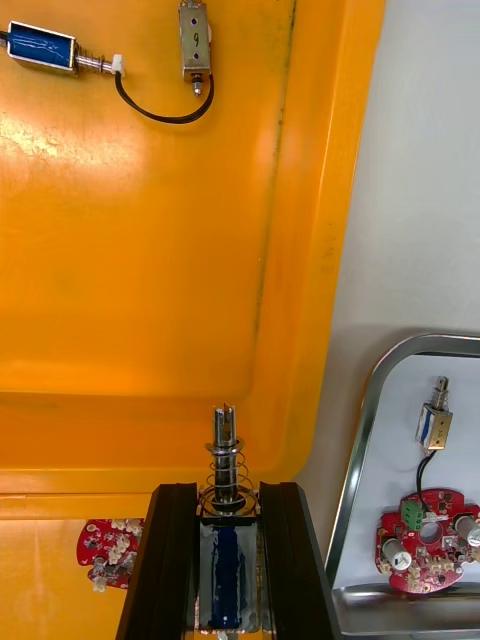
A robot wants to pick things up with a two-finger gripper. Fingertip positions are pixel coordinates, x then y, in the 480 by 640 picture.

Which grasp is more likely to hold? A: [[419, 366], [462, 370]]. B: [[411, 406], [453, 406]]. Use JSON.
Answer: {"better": "B", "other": "slips"}

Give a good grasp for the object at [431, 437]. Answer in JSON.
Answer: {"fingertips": [[409, 408], [454, 408]]}

